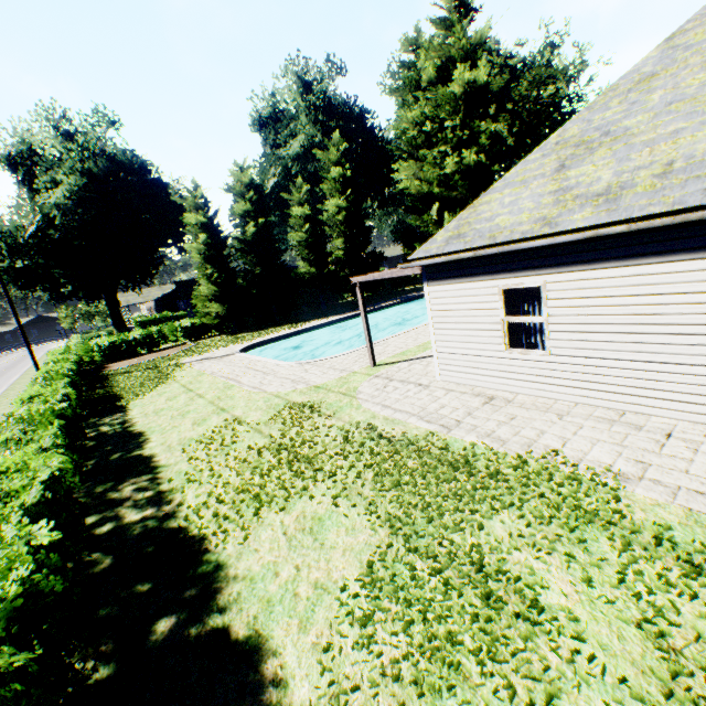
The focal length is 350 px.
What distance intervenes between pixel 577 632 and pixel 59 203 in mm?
46267

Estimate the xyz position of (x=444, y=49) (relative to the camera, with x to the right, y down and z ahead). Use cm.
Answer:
(780, -2606, 3027)

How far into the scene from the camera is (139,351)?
28.5 meters

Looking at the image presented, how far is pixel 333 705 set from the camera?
2982mm

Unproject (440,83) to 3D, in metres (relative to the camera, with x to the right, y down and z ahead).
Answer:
(8.04, -24.71, 32.34)

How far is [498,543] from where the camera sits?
4.29m

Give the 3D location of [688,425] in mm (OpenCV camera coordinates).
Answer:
(5561, 1196, 5844)

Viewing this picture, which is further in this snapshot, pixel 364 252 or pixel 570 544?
pixel 364 252

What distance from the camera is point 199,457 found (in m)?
8.02

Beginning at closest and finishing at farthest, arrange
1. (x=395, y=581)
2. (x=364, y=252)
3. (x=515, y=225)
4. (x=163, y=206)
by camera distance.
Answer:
(x=395, y=581), (x=515, y=225), (x=364, y=252), (x=163, y=206)

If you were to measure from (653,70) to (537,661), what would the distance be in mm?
10490

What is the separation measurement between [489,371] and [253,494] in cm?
602

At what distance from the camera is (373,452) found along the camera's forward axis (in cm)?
683

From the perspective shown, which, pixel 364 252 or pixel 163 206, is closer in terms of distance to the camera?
pixel 364 252

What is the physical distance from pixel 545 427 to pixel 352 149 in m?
46.9

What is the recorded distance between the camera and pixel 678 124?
5.99 meters

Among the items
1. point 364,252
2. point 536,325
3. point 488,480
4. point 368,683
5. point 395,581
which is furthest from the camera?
point 364,252

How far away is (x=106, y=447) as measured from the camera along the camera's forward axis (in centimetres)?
988

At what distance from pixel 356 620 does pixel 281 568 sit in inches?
50.6

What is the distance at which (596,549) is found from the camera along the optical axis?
396 centimetres

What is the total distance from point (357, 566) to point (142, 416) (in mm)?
10594

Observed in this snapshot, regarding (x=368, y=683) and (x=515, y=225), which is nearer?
(x=368, y=683)

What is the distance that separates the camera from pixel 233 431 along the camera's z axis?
9242 mm
